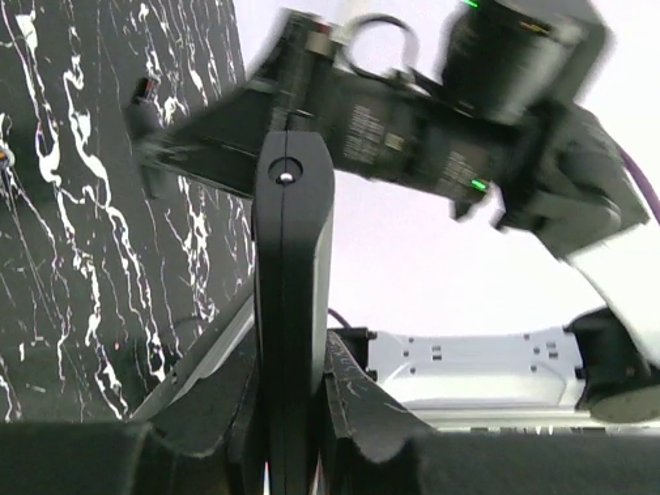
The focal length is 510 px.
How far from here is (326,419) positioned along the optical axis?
9.1 cm

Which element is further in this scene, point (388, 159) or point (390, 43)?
point (390, 43)

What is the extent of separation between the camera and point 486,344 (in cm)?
49.8

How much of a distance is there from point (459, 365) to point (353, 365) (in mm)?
406

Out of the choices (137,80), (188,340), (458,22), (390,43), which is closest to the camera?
(458,22)

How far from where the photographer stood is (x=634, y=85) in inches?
27.43

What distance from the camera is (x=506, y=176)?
0.30 meters

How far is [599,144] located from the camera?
0.30 metres

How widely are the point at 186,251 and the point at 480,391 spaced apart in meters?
0.31

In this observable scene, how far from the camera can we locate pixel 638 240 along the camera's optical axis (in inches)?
13.24

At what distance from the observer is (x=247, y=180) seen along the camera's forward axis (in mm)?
299

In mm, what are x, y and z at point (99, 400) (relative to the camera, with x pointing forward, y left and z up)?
(314, 148, -98)

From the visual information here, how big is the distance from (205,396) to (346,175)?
703mm

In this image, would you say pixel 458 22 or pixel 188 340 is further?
pixel 188 340

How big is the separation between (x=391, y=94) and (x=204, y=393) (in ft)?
0.74

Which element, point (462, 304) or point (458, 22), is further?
point (462, 304)

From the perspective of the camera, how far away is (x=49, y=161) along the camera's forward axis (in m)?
0.29

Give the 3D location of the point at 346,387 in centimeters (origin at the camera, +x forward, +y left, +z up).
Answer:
(9.8, -0.3, -2.7)

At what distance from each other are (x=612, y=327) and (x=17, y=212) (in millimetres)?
467

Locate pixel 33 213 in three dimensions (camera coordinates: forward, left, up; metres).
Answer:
(0.272, 0.164, 0.019)

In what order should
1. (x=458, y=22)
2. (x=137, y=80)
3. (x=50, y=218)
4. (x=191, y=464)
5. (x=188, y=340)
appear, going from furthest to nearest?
(x=188, y=340) > (x=137, y=80) > (x=50, y=218) > (x=458, y=22) > (x=191, y=464)

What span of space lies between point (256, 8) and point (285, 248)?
72.3cm

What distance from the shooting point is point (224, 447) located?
0.07 m
